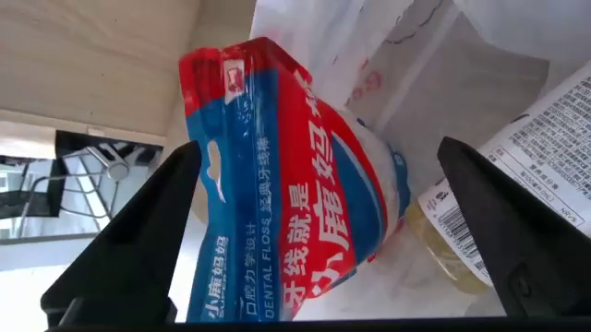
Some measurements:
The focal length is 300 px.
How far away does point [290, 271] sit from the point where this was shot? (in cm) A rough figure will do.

14 cm.

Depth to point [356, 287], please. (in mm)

220 mm.

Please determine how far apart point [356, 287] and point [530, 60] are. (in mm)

185 mm.

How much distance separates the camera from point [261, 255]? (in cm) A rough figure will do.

14 cm.

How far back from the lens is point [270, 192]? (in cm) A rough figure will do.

14 cm.

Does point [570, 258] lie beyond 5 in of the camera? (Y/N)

N.

